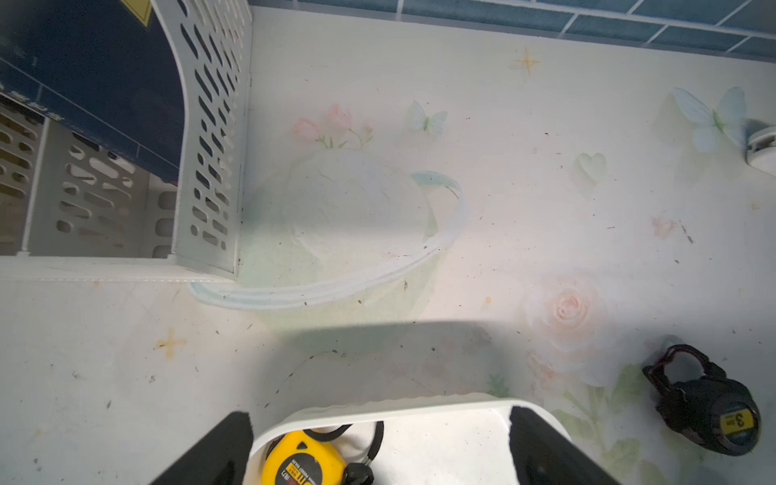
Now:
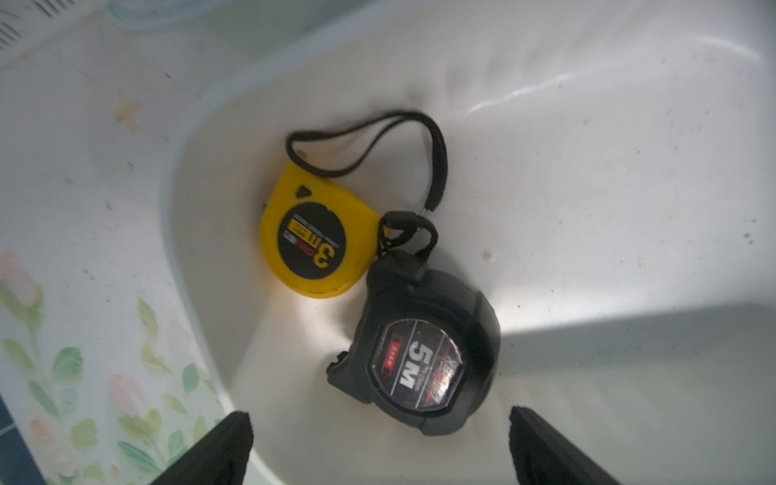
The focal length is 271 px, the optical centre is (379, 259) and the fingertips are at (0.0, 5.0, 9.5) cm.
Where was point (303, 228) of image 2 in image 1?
[296, 470]
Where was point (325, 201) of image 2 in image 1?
[314, 453]
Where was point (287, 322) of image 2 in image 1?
out of view
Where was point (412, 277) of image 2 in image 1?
out of view
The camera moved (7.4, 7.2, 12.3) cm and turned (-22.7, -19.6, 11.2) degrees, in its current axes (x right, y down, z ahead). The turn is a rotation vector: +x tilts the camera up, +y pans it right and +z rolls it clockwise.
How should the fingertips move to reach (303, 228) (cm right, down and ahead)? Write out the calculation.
In image 1: (296, 470)
Lens distortion: small
Corrected for the turn = (296, 470) rotated by (22.7, 19.6, -11.2) degrees = (422, 331)
Shift in x = 422 - 303 = 119 px
Pixels from centre = 422 - 379 = 43 px
Depth = (focal length * move right - pixels from centre * move ahead) / shift = (271 * 7.4 - 43 * 12.3) / 119 = (2005.4 - 528.9) / 119 = 1476.5 / 119 = 12.4 cm
Right of the camera = (x - centre x) * depth / focal length = (303 - 379) * 12.4 / 271 = -3.5 cm
Down from the camera = (y - centre y) * depth / focal length = (228 - 259) * 12.4 / 271 = -1.4 cm
Offset = (right, down, depth) - fingertips = (-3.5, -1.4, 12.4) - (0.0, 5.0, 9.5) = (-3.5, -6.4, 2.9) cm
Between the fingers? no
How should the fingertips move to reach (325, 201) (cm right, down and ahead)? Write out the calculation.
In image 1: (314, 453)
Lens distortion: small, but non-square pixels can throw off triangulation
Depth by eye: about 12.5 cm
Right of the camera: about -2.5 cm
Down from the camera: about -2.5 cm
Offset = (right, down, depth) - fingertips = (-2.5, -2.5, 12.5) - (0.0, 5.0, 9.5) = (-2.5, -7.5, 3.0) cm
Between the fingers? no
